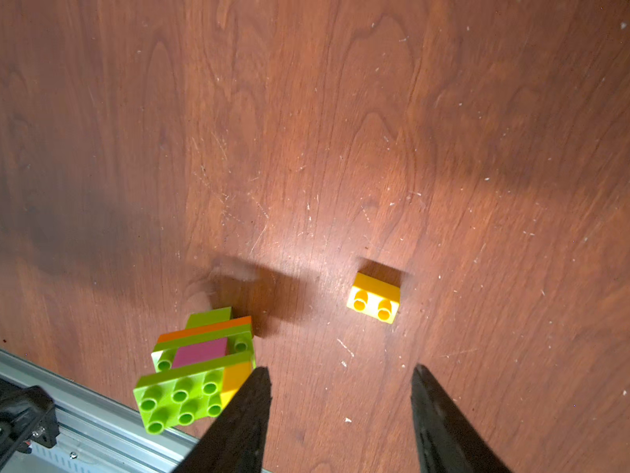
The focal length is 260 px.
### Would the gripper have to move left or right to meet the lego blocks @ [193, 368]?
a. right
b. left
b

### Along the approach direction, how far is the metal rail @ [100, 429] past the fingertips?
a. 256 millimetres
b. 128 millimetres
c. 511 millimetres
b

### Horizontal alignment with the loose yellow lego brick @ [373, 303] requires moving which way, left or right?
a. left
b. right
b

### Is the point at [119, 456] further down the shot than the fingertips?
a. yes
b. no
a

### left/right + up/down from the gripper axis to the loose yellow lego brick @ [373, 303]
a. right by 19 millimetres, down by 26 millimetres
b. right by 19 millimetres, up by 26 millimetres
a

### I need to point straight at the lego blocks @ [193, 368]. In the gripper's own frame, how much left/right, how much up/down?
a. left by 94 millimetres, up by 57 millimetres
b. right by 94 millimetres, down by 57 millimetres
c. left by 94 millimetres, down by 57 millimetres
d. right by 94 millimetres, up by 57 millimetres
c

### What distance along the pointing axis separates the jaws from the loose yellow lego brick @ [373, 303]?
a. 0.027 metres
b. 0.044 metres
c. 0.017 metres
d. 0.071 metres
d

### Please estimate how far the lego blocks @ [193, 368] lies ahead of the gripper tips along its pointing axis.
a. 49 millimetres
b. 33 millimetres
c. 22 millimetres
a

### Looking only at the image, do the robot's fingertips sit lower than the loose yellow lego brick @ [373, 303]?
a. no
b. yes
b

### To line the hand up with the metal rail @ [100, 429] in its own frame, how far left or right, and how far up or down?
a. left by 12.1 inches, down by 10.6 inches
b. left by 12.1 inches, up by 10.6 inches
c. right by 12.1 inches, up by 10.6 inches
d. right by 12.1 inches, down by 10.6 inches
a

